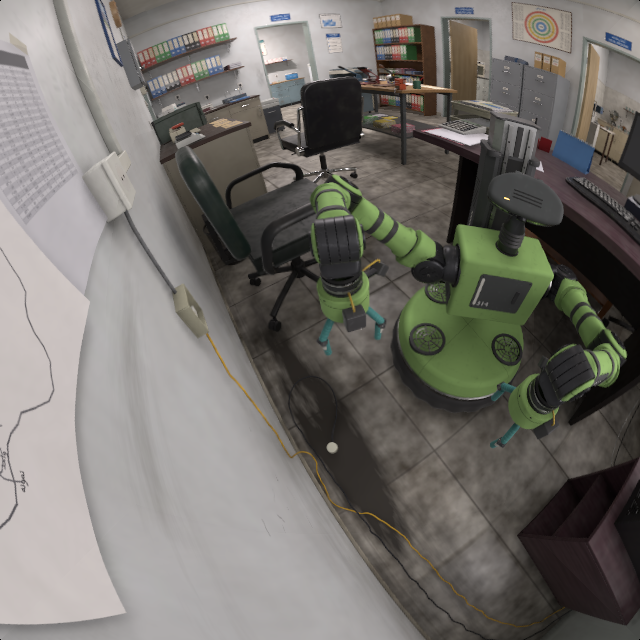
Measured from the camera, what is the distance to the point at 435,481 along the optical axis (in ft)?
2.725

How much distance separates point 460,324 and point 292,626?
3.346ft

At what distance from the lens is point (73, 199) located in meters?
0.193

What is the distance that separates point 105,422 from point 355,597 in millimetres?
571

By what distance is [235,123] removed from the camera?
4.726 feet

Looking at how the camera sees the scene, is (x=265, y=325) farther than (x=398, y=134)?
No

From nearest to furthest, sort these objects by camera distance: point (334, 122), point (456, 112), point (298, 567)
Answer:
point (298, 567)
point (456, 112)
point (334, 122)

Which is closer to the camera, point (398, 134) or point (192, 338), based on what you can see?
point (192, 338)

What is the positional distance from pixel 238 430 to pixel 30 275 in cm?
43.1

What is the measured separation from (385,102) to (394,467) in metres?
6.311

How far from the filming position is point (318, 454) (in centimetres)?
97.2

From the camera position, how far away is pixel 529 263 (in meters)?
0.543

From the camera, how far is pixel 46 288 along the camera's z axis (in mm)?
119

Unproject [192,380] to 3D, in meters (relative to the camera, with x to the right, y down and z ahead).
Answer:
(-0.195, 0.093, 0.379)

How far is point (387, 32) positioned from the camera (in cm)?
293.2

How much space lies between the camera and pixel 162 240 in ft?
2.021

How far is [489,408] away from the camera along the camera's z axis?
3.118 feet

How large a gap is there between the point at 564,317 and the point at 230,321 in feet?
6.130

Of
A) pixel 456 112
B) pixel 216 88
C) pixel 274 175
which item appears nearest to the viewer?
pixel 456 112

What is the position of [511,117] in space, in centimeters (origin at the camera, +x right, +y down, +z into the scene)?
(47.8, -50.6, 42.5)

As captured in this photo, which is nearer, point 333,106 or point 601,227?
point 601,227

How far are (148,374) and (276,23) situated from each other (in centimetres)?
553.4

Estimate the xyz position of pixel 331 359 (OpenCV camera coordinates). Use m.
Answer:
(0.052, 0.178, 1.218)
